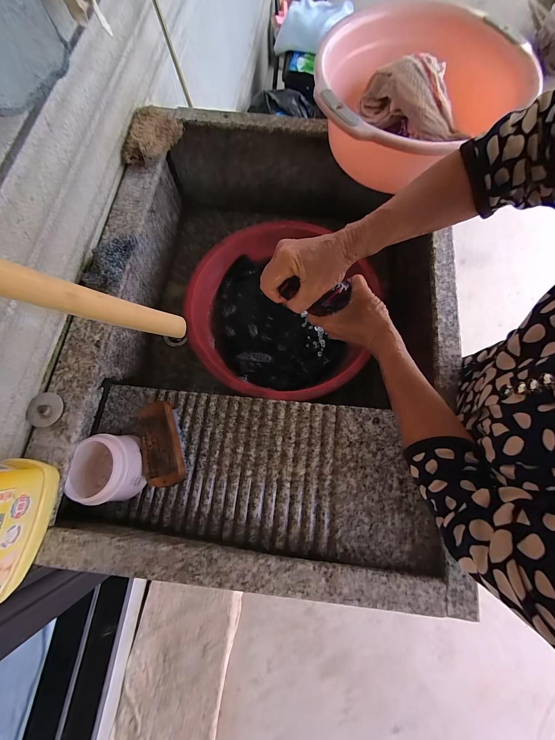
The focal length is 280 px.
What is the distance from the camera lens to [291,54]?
123.4 cm

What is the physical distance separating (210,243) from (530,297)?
1.524 m

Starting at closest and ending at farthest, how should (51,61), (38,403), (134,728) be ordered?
(51,61) → (38,403) → (134,728)

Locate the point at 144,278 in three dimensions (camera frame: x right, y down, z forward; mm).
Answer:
(-284, -194, 587)

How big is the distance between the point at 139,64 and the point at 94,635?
1.284 m

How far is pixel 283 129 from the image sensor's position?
0.534 metres

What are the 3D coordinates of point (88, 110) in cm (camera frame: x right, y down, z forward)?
(-27.1, -37.3, 39.6)

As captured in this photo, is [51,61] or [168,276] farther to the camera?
[168,276]

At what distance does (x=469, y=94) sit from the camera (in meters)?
0.634

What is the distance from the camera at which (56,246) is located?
37.9 centimetres

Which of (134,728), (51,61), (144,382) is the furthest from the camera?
(134,728)

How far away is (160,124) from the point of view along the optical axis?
494 millimetres

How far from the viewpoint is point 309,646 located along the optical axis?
37.45 inches

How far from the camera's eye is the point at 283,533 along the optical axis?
0.396m

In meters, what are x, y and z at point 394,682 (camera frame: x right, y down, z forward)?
(0.394, 1.048, 0.926)

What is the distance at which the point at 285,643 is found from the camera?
958 mm

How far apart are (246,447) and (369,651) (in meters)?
1.072

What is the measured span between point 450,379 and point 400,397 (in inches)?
6.67

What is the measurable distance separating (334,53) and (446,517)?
2.272 ft

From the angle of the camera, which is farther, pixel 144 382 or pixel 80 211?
pixel 144 382

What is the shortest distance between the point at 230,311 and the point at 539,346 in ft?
1.646

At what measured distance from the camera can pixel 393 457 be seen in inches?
15.85

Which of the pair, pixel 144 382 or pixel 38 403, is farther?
pixel 144 382
